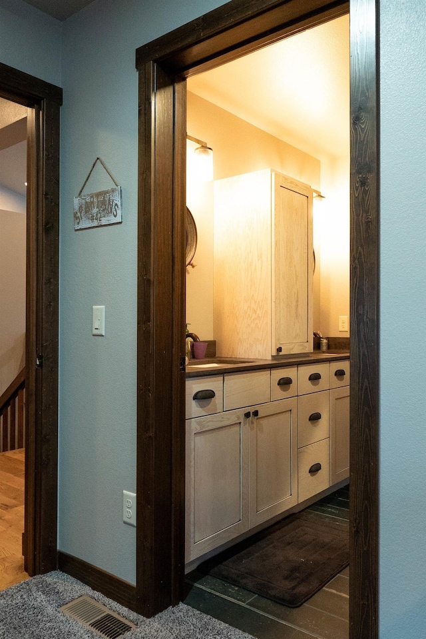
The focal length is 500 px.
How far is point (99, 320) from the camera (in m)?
2.047
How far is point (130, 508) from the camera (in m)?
1.922
